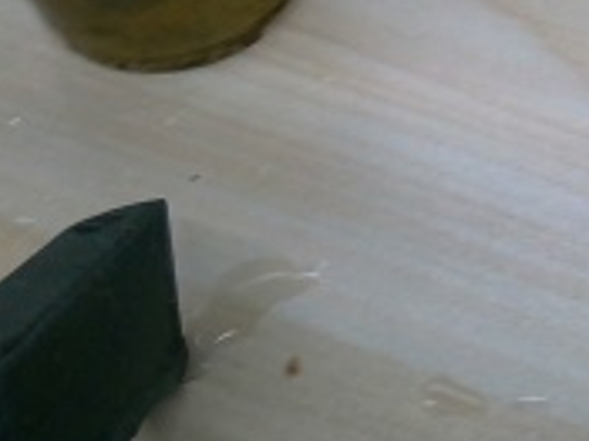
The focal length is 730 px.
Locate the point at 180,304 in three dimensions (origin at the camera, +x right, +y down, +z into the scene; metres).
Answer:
(-0.016, 0.012, 0.110)

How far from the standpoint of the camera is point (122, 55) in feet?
0.416

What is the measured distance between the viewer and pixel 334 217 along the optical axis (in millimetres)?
112

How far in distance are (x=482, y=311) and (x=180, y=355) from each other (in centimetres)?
4.2

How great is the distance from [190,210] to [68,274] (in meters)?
0.044

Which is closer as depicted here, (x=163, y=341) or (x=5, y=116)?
(x=163, y=341)

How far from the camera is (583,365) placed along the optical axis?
96 mm

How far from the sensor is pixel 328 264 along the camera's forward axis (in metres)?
0.109

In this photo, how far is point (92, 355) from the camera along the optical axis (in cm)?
7.3

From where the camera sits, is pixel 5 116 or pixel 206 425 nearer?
pixel 206 425

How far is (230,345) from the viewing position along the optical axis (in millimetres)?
106

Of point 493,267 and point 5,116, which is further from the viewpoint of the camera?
point 5,116

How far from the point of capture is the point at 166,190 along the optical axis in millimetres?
118

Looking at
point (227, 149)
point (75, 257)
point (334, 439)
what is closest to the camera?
point (75, 257)

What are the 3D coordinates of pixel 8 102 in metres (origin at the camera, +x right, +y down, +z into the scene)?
(-0.047, -0.020, 0.131)

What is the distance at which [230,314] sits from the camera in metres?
0.108

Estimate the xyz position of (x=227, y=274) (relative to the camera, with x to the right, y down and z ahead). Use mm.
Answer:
(-9, 8, 111)

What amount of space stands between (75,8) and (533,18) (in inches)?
2.96

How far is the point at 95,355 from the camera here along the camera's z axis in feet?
0.241

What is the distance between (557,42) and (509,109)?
0.017m

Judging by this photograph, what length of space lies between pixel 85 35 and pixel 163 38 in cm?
1.3

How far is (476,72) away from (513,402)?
0.179 ft

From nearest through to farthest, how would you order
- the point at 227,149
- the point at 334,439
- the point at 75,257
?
the point at 75,257 → the point at 334,439 → the point at 227,149
